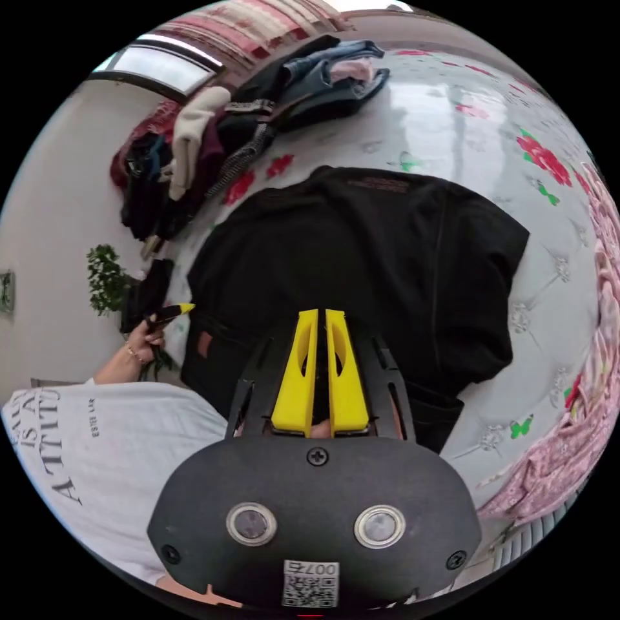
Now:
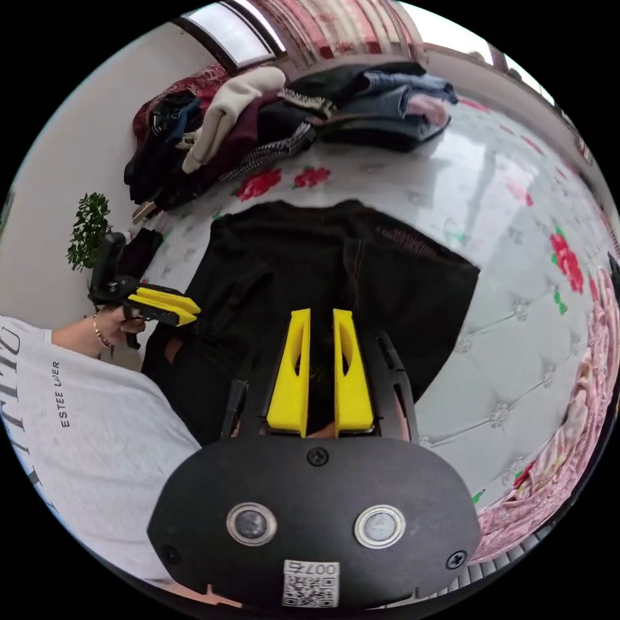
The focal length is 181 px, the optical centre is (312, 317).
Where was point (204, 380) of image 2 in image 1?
[233, 360]
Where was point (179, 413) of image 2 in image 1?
[218, 398]
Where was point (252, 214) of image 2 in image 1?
[239, 212]
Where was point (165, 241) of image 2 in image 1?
[176, 264]
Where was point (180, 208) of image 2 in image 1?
[181, 233]
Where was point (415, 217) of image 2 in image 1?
[372, 162]
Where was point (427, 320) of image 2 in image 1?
[402, 238]
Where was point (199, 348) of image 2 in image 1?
[224, 334]
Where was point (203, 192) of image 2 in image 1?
[196, 212]
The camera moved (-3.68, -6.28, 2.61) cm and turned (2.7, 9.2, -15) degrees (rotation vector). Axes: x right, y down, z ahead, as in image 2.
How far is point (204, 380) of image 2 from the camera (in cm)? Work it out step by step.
Same point in image 1: (233, 360)
Lens distortion: too large to triangulate
Estimated depth ≈ 27.6 cm
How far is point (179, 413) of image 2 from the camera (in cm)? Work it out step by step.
Same point in image 1: (218, 398)
Lens distortion: too large to triangulate
Estimated depth ≈ 27.1 cm
